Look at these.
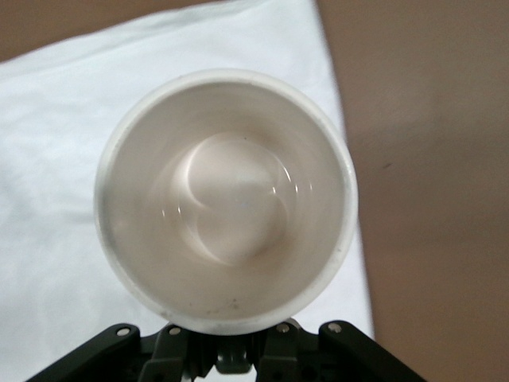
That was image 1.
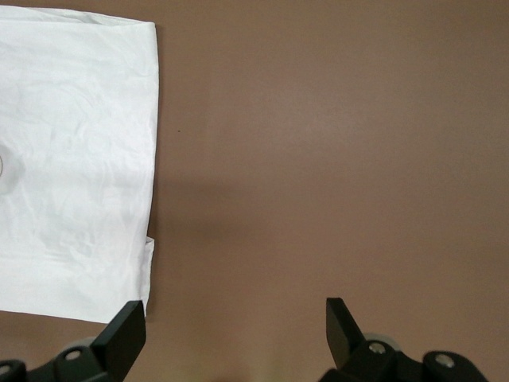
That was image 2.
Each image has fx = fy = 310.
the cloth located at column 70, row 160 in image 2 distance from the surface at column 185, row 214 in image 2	0.250 meters
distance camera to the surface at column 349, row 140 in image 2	0.602 meters
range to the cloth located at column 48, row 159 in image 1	0.360 meters
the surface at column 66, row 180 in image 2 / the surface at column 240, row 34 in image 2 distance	0.445 meters
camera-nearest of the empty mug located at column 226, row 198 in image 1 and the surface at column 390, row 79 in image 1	The empty mug located at column 226, row 198 in image 1
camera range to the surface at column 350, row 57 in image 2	0.579 meters
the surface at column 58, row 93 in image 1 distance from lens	0.353 meters
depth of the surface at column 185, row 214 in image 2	0.632 meters
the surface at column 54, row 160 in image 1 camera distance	0.359 meters
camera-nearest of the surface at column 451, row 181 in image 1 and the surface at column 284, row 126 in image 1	The surface at column 284, row 126 in image 1
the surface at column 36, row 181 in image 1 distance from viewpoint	0.363 meters
